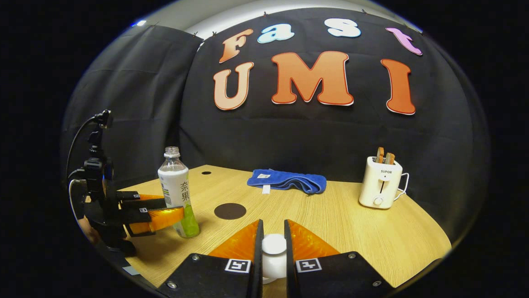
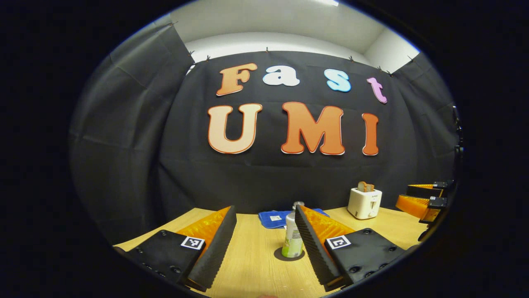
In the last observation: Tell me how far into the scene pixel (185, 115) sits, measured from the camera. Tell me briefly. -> Looks like 27.2 in.
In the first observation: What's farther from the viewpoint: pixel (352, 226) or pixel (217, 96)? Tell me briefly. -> Pixel (217, 96).
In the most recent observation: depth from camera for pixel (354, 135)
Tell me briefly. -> 23.8 in or so.
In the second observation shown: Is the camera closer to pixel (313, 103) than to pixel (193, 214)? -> no
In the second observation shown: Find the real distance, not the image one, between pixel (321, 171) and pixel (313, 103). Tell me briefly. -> approx 16.4 in
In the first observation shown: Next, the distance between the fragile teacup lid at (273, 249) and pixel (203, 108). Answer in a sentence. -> It comes to 35.3 in.
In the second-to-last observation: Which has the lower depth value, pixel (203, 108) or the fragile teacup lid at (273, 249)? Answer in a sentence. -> The fragile teacup lid at (273, 249) is in front.
